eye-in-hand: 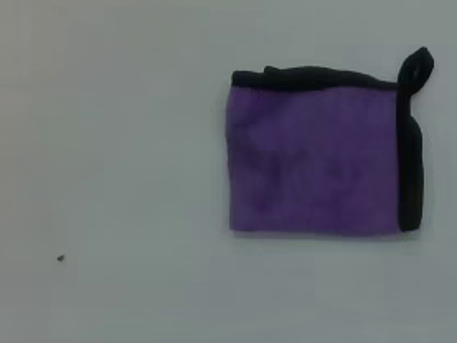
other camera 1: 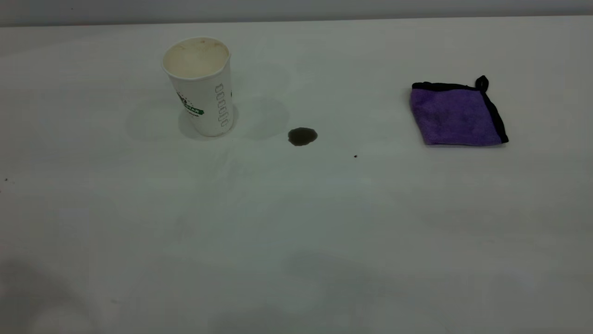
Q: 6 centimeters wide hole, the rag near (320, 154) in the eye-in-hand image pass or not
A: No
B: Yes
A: A
